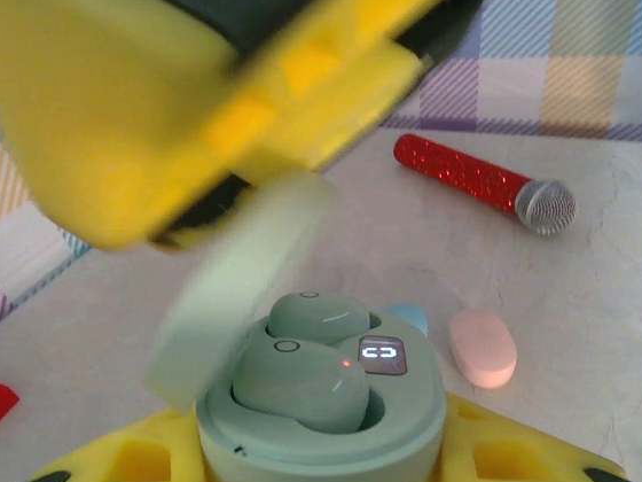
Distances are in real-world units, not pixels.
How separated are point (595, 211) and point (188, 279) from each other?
1.374 ft

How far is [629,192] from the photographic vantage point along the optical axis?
0.466 meters

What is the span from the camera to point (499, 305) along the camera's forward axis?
14.65 inches

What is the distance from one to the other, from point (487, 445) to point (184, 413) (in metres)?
0.045

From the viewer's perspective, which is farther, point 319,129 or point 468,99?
point 468,99

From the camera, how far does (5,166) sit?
0.469 metres

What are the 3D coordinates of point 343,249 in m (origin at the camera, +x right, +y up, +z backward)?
(0.023, -0.009, -0.465)

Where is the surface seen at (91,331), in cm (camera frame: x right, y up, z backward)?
(-22.0, -8.6, -42.6)

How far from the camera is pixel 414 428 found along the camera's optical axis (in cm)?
6.0

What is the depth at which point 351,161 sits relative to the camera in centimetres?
61.3

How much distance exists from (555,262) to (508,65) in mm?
352

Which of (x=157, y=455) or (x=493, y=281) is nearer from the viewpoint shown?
(x=157, y=455)

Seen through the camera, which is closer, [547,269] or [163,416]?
[163,416]

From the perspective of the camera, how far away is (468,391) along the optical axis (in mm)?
313

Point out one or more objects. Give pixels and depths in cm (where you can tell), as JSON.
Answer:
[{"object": "blue case", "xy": [409, 316]}, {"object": "charging case", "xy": [328, 459], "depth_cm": 5.5}, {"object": "red glitter microphone", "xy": [482, 186], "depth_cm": 47.2}, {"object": "table", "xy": [639, 320], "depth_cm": 33.8}, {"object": "pink case", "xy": [482, 348], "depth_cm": 31.2}]

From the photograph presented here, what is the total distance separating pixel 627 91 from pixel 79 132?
2.316 feet

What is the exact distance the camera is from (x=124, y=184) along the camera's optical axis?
0.053 meters

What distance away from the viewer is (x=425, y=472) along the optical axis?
6.3 centimetres
